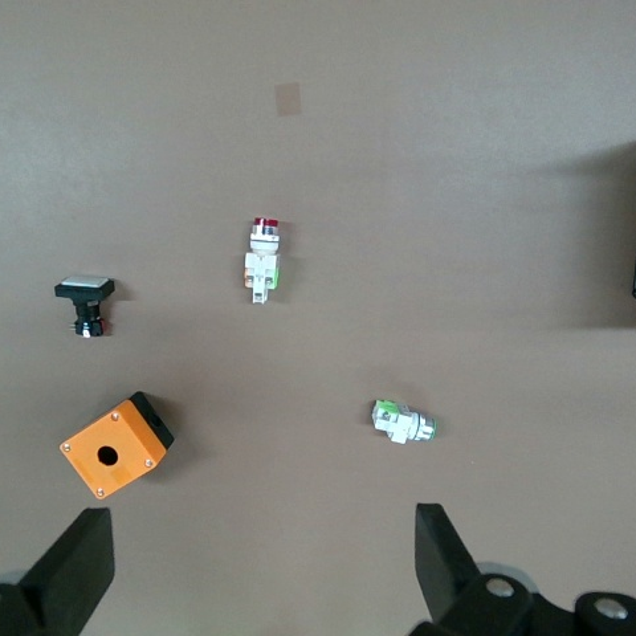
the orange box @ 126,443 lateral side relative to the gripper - Left.
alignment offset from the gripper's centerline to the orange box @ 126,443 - Left: 165 mm, down: 89 mm.
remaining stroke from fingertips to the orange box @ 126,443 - 345 mm.
